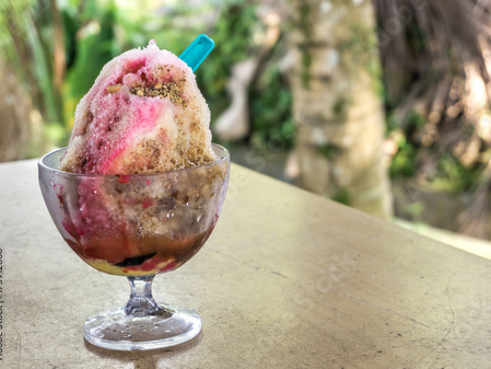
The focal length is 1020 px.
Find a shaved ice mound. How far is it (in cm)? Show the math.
Location: (140, 118)
Opposite edges: (61, 161), (199, 91)
Span in pixels = √((199 − 61)² + (161 − 91)²) = 155 px
Actual span ≈ 8.6 cm
Depth = focal length × actual span ÷ span in pixels = 1020 × 8.6 ÷ 155 = 56.6 cm
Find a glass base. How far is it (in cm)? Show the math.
Location: (142, 329)
Opposite edges: (84, 332), (201, 324)
Span in pixels = √((201 − 84)² + (332 − 324)²) = 117 px
Actual span ≈ 6.7 cm
Depth = focal length × actual span ÷ span in pixels = 1020 × 6.7 ÷ 117 = 58.4 cm
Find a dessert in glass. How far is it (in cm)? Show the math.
Location: (139, 191)
Opposite edges: (135, 348), (150, 44)
Span in pixels = √((150 − 135)² + (348 − 44)²) = 304 px
Actual span ≈ 16.9 cm
Depth = focal length × actual span ÷ span in pixels = 1020 × 16.9 ÷ 304 = 56.7 cm
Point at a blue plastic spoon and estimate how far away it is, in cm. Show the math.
Location: (197, 52)
Opposite edges: (187, 64), (209, 37)
Span in pixels = √((209 − 187)² + (64 − 37)²) = 35 px
Actual span ≈ 2.0 cm
Depth = focal length × actual span ÷ span in pixels = 1020 × 2.0 ÷ 35 = 58.3 cm
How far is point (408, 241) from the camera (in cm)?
73.4
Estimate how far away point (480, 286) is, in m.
0.652
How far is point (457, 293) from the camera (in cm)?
64.1
